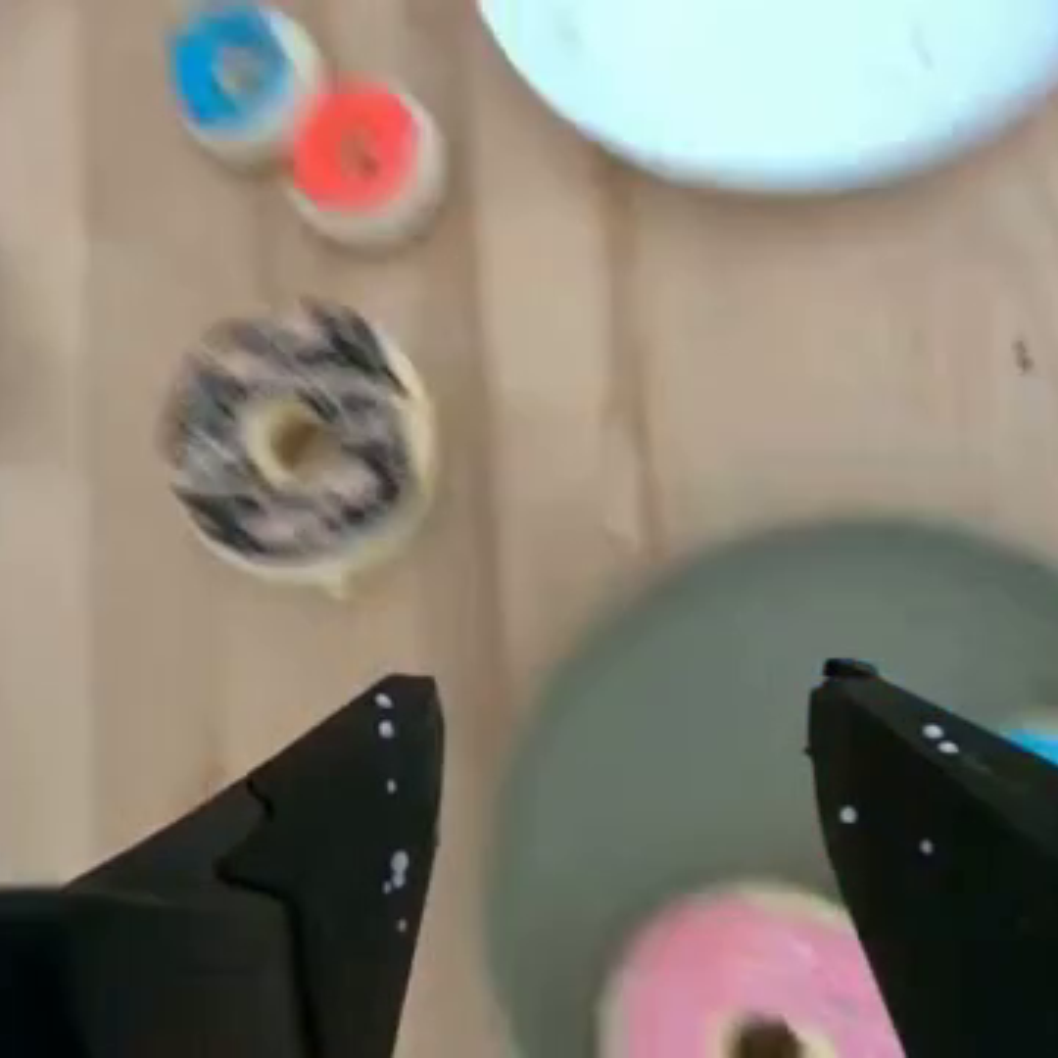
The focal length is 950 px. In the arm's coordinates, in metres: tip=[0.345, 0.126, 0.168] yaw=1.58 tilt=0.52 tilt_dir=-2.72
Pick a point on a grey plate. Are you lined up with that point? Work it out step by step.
Grey plate: at (765, 692)
Where the gripper would land: (700, 663)
Offset right in the picture ~ 0.018 m
Offset up in the picture ~ -0.008 m
Picture right, in the arm's axes = (cos(yaw), sin(yaw)) = (cos(1.58), sin(1.58)) = (-0.009, 1.000)
Picture up, in the arm's axes = (-sin(yaw), cos(yaw)) = (-1.000, -0.009)
Move = offset right * picture right + offset up * picture up = 0.018 * (-0.009, 1.000) + (-0.008) * (-1.000, -0.009) = (0.008, 0.018) m
Target = tip + move = (0.345, 0.126) + (0.008, 0.018) = (0.353, 0.144) m
Distance to move = sqrt(0.008**2 + 0.018**2) = 0.01970 m
Lined up (within 0.02 m)? 0.01970 < 0.02, so yes
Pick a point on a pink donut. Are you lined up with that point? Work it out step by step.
Pink donut: at (730, 1006)
Where the gripper would land: (700, 663)
Offset right in the picture ~ 0.008 m
Offset up in the picture ~ -0.084 m
Picture right, in the arm's axes = (cos(yaw), sin(yaw)) = (cos(1.58), sin(1.58)) = (-0.009, 1.000)
Picture up, in the arm's axes = (-sin(yaw), cos(yaw)) = (-1.000, -0.009)
Move = offset right * picture right + offset up * picture up = 0.008 * (-0.009, 1.000) + (-0.084) * (-1.000, -0.009) = (0.084, 0.009) m
Target = tip + move = (0.345, 0.126) + (0.084, 0.009) = (0.429, 0.135) m
Distance to move = sqrt(0.084**2 + 0.009**2) = 0.084 m
Lined up (within 0.02 m)? 0.084 >= 0.02, so no
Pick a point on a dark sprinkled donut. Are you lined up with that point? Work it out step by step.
Dark sprinkled donut: at (292, 442)
Where the gripper would land: (700, 663)
Offset right in the picture ~ -0.112 m
Offset up in the picture ~ 0.062 m
Picture right, in the arm's axes = (cos(yaw), sin(yaw)) = (cos(1.58), sin(1.58)) = (-0.009, 1.000)
Picture up, in the arm's axes = (-sin(yaw), cos(yaw)) = (-1.000, -0.009)
Move = offset right * picture right + offset up * picture up = -0.112 * (-0.009, 1.000) + 0.062 * (-1.000, -0.009) = (-0.061, -0.113) m
Target = tip + move = (0.345, 0.126) + (-0.061, -0.113) = (0.284, 0.013) m
Distance to move = sqrt((-0.061)**2 + (-0.113)**2) = 0.128 m
Lined up (within 0.02 m)? 0.128 >= 0.02, so no
